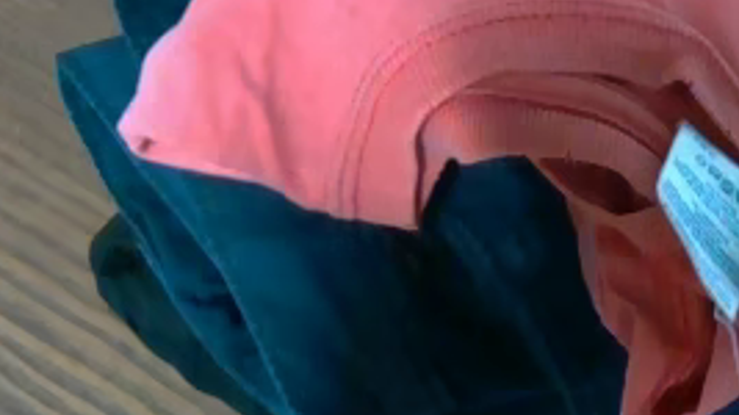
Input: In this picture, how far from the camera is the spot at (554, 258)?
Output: 24 cm.
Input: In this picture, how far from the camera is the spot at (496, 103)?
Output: 19 cm.
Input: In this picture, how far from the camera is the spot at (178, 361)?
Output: 33 cm.
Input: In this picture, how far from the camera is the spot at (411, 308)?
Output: 24 cm.
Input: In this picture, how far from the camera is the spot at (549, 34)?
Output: 18 cm.
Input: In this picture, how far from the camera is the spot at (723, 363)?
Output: 18 cm.
